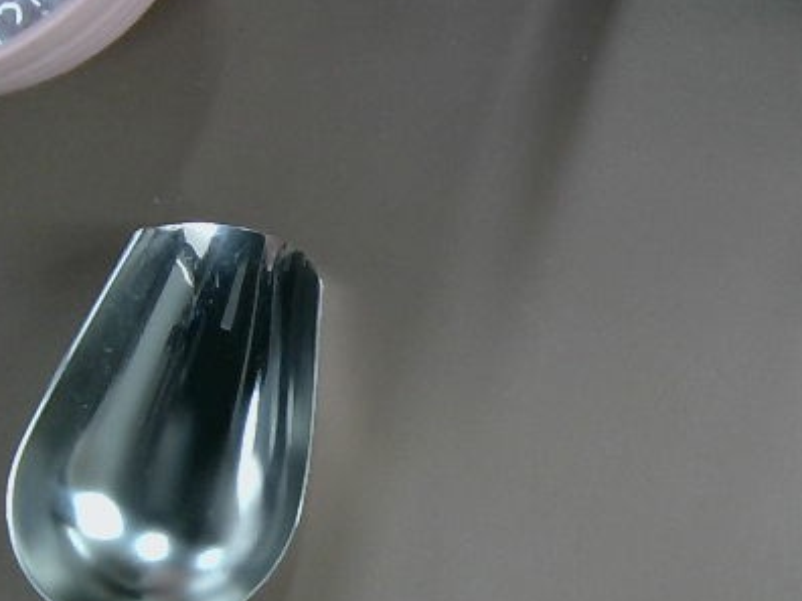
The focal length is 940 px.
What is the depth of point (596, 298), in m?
0.358
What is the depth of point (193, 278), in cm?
33.6
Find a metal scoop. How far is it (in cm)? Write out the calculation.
Position in the image: (163, 470)
Edges: (10, 471), (250, 596)
Size in the image = √((250 - 10)² + (596 - 471)²) = 271 px
Actual size ≈ 9.0 cm
Distance from the camera = focal length × actual size / size in the image = 940 × 9.0 / 271 = 31.2 cm
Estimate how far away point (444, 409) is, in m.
0.356
